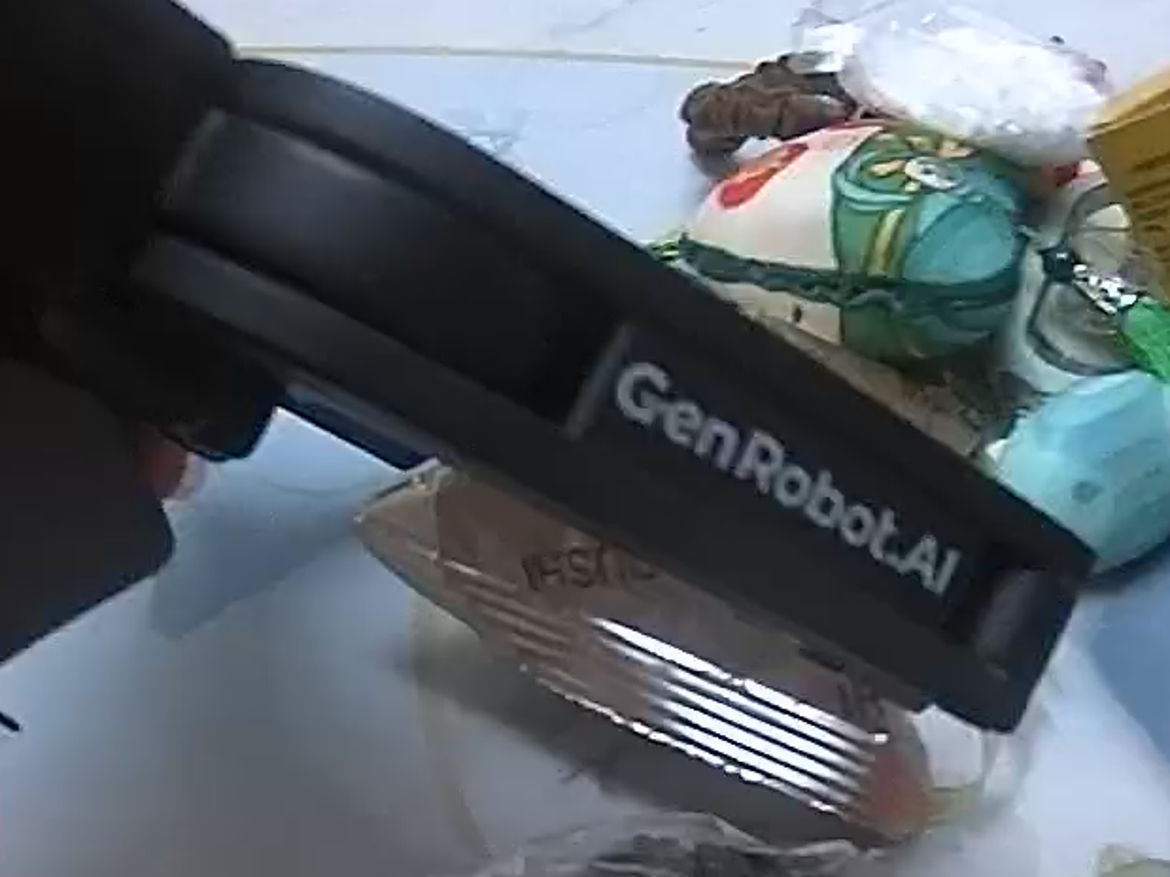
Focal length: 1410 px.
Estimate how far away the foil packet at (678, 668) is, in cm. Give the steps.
Physical span ≈ 9.8 cm
Edge pixels: (369, 504), (936, 805)
Span in pixels = √((936 - 369)² + (805 - 504)²) = 642 px
Distance from the camera = focal length · physical span / span in pixels = 1410 · 9.8 / 642 = 21.5 cm
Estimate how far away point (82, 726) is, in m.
0.237
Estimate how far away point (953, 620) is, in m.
0.129
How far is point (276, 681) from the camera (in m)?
0.240
